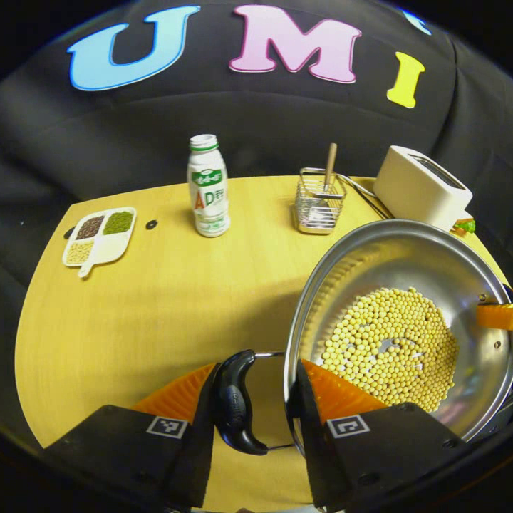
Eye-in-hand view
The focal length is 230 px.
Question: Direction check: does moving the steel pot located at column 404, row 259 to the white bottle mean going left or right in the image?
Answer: left

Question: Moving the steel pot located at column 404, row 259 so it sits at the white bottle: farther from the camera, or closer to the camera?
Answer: farther

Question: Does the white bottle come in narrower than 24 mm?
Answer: nope

